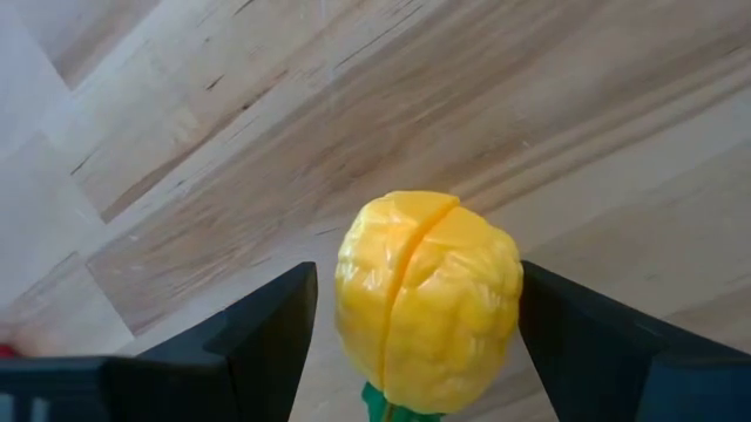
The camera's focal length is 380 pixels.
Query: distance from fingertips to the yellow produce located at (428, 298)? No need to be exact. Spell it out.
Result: three centimetres
